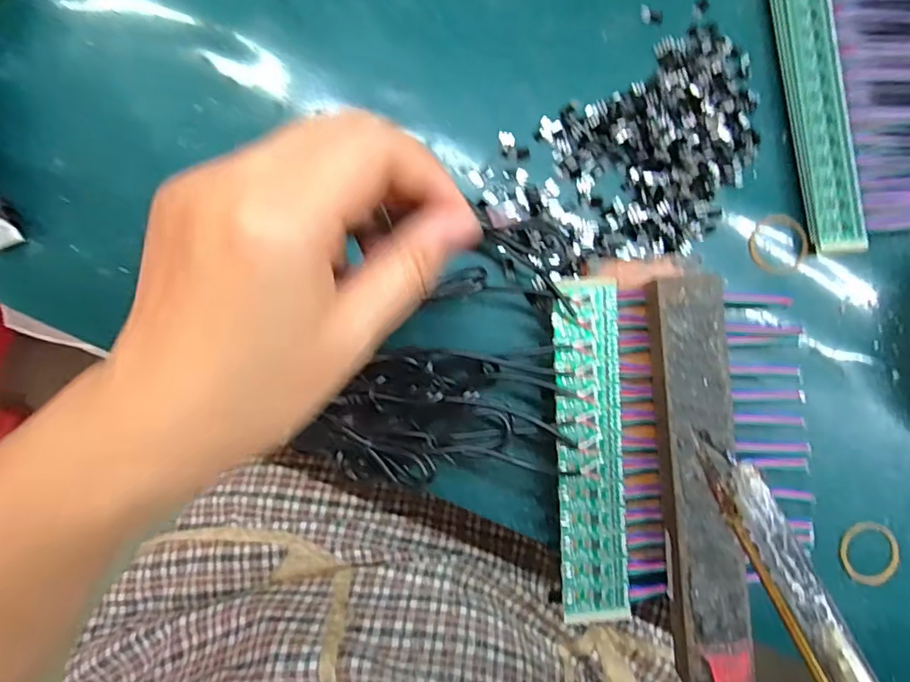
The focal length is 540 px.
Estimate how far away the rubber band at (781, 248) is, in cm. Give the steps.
Edge pixels: (747, 244), (808, 244)
Actual size ≈ 3.4 cm
Apparent size = 808 - 747 = 61 px
Distance = focal length × actual size / apparent size = 540 × 3.4 / 61 = 30.1 cm
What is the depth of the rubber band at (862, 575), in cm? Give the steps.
Edge pixels: (870, 521), (870, 587)
Actual size ≈ 3.6 cm
Apparent size = 587 - 521 = 66 px
Distance = focal length × actual size / apparent size = 540 × 3.6 / 66 = 29.5 cm
